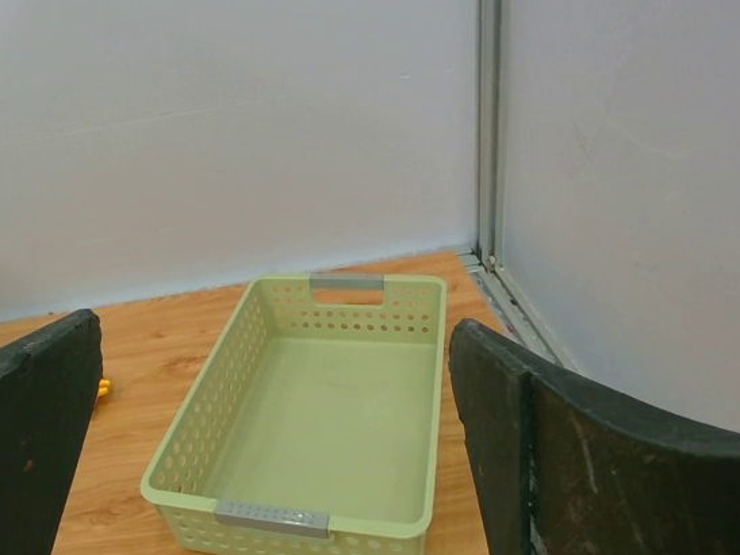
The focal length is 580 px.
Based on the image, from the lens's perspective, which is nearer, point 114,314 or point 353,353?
point 353,353

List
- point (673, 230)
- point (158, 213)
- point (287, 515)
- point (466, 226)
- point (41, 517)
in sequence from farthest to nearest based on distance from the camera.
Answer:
point (466, 226)
point (158, 213)
point (673, 230)
point (287, 515)
point (41, 517)

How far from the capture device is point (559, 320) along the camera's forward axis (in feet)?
2.199

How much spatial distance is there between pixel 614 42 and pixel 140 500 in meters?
0.554

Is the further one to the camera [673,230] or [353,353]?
[353,353]

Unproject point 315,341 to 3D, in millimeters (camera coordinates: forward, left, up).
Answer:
(659, 63, -72)

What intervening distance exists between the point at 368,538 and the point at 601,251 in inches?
13.25

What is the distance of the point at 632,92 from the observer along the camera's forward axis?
0.473 meters

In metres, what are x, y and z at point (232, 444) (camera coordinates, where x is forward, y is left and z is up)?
(0.540, 0.131, -0.157)

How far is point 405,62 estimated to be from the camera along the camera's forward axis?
0.700m

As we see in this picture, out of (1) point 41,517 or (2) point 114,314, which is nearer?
(1) point 41,517

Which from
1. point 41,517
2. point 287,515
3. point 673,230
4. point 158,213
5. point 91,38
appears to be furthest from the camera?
point 158,213

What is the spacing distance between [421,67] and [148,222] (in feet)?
1.313

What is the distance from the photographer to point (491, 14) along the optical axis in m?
0.671

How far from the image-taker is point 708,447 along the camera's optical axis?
69 millimetres

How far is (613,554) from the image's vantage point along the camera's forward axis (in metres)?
0.076

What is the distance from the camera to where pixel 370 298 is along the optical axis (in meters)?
0.631

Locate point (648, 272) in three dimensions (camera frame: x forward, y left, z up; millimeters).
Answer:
(497, -222, 5)

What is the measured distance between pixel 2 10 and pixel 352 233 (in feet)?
1.631

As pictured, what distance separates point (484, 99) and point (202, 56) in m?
0.346

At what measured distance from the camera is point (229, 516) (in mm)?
384

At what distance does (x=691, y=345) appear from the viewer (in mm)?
459

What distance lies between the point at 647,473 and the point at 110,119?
714 millimetres
